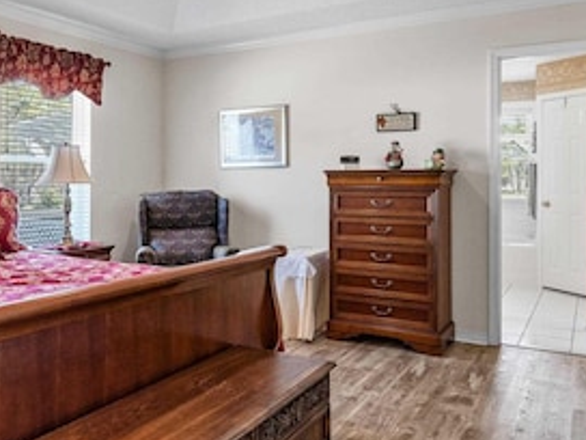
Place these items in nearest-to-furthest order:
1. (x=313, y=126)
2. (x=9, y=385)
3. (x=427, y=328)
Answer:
(x=9, y=385) < (x=427, y=328) < (x=313, y=126)

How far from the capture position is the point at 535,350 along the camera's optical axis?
4.46 m

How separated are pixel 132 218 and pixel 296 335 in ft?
6.23

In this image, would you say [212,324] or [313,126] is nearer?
[212,324]

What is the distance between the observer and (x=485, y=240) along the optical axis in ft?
14.8

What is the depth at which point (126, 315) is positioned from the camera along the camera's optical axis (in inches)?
79.7

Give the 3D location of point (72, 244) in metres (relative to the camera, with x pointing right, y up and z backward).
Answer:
(-1.57, -0.17, -4.06)

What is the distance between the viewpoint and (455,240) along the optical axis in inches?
181

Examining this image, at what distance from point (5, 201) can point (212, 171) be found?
2.14 meters

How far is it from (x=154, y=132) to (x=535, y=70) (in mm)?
4340

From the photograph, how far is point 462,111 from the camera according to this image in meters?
4.51

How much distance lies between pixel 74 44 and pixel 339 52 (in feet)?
7.07

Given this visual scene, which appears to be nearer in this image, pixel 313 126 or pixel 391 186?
pixel 391 186

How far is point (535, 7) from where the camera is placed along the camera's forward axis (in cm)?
429

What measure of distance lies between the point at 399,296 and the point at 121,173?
2.59 meters

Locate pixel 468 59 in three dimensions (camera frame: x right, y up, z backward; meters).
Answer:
(1.26, 1.19, -4.48)

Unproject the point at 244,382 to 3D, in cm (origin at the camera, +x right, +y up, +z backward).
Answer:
(-19, -59, -221)

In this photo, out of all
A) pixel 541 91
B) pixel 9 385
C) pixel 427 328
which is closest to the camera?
pixel 9 385

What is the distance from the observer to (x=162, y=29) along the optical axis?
4723 mm

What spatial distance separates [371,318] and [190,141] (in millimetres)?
2383

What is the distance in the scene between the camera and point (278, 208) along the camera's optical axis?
17.2ft

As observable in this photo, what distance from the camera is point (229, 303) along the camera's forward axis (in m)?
2.63

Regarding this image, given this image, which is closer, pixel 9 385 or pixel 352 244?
pixel 9 385
